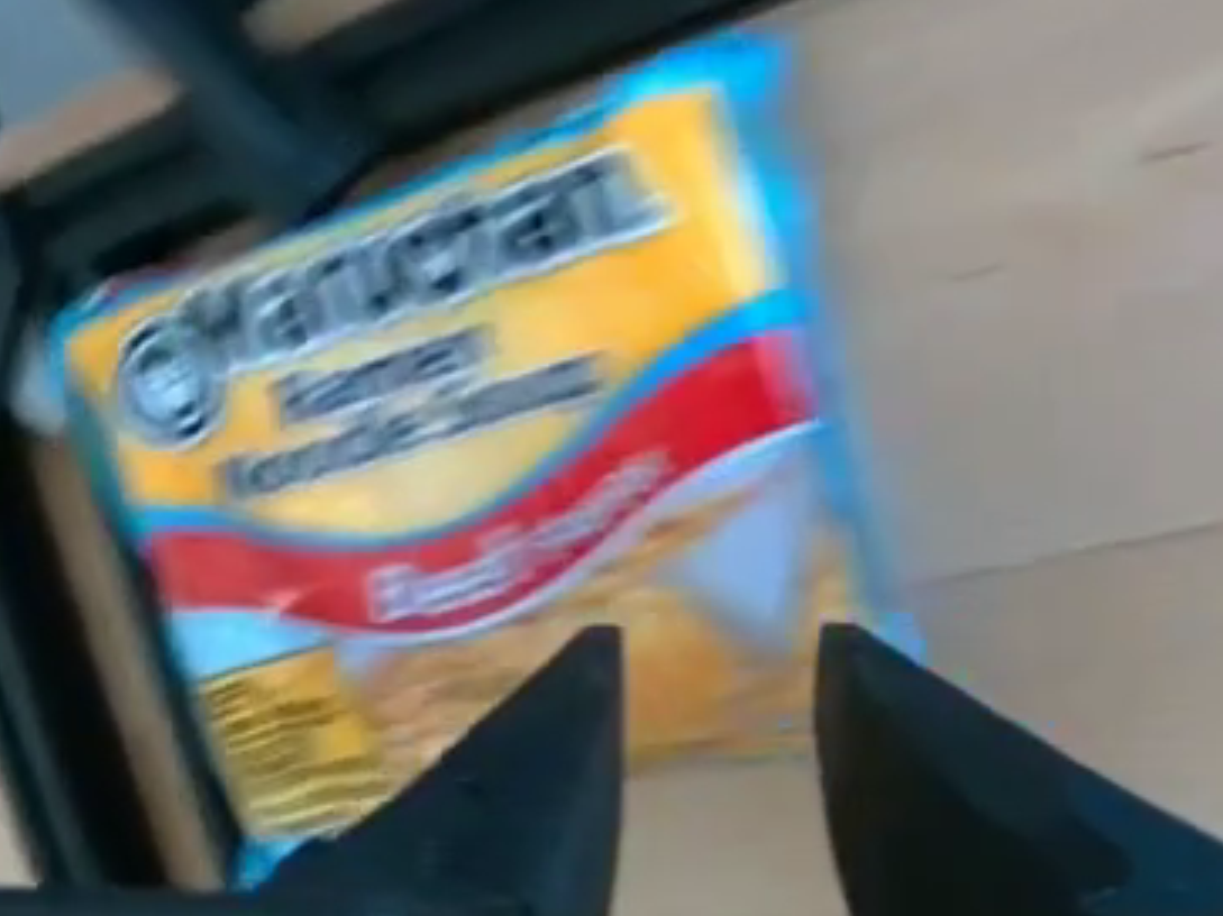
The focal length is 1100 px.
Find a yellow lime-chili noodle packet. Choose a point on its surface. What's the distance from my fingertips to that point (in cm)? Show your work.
Where the fingertips would meet: pixel (713, 666), depth ≈ 11.0 cm
Yellow lime-chili noodle packet: pixel (456, 426), depth ≈ 16.8 cm
Ahead = object depth - fingertip depth = 16.8 - 11.0 = 5.8 cm
Right of the fingertips ≈ -3.4 cm
Down from the fingertips ≈ -2.7 cm
Total distance = √(ahead² + right² + down²) = √(5.8² + (-3.4)² + (-2.7)²) = 7.2 cm
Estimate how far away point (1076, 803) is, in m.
0.068
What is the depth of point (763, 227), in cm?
15.9
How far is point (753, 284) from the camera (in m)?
0.159
